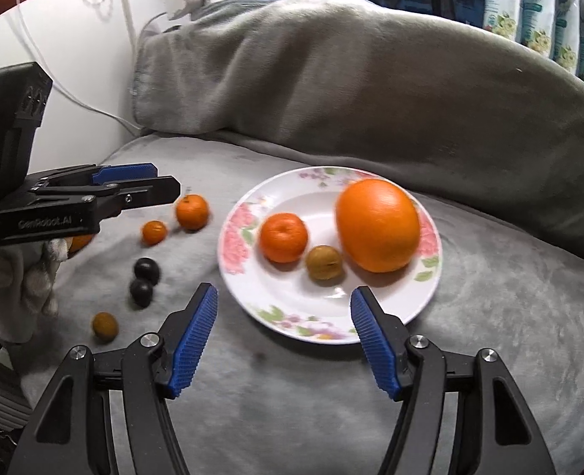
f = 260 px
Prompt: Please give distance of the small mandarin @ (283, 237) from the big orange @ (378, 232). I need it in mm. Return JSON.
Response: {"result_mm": 70}

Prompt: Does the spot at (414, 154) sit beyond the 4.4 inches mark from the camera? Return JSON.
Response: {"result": true}

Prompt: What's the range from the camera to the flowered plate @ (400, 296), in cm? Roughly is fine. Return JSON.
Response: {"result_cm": 17}

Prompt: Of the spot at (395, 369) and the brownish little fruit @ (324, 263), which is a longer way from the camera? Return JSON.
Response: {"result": "brownish little fruit @ (324, 263)"}

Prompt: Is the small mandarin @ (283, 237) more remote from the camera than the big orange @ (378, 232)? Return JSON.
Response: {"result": true}

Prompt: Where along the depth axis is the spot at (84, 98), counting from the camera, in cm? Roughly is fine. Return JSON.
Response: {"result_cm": 30}

